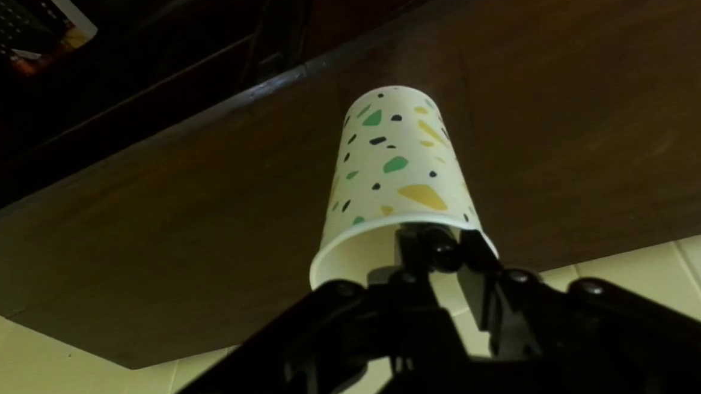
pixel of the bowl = Not in this picture.
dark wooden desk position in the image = x=214, y=226
